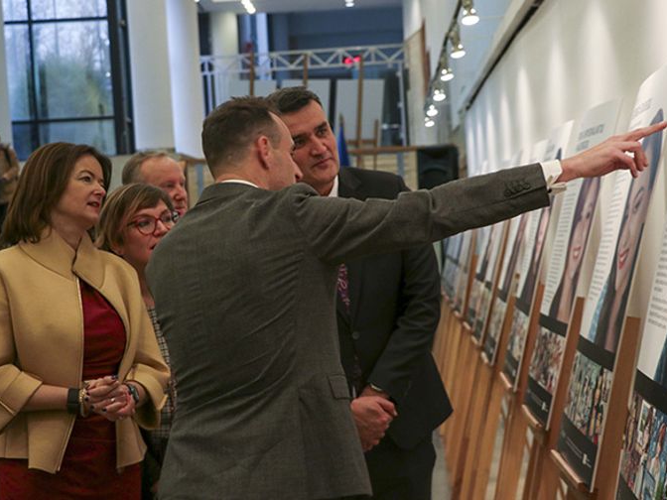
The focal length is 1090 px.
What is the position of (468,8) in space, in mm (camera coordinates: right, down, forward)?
(885, -1579, 7126)

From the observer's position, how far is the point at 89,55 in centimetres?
2222

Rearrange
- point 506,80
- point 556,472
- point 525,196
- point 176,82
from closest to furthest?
point 525,196
point 556,472
point 506,80
point 176,82

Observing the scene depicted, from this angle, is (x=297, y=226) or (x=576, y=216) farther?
(x=576, y=216)

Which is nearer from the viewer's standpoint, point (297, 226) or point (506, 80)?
point (297, 226)

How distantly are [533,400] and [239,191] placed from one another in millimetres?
1884

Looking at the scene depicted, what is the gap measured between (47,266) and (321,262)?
1208mm

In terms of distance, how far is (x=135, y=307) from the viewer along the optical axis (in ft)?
11.1

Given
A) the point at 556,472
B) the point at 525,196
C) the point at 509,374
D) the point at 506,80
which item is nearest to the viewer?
the point at 525,196

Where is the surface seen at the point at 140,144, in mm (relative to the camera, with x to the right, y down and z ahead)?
(-3055, -1673, 17234)

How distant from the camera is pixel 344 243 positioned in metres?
2.24

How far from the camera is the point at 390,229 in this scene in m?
2.21

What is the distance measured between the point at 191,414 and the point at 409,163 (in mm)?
16222

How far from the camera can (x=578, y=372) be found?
3.30 metres

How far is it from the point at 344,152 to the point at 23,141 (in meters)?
11.9

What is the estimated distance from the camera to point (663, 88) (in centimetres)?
307

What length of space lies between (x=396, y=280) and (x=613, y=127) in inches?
39.9

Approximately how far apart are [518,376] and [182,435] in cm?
228

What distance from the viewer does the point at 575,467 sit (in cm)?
306

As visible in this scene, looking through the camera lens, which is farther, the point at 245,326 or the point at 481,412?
the point at 481,412

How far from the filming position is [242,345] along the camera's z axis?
2.31 meters

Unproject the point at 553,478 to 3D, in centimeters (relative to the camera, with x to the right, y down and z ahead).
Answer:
(69, 72, 342)

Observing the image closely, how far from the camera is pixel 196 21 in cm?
2050
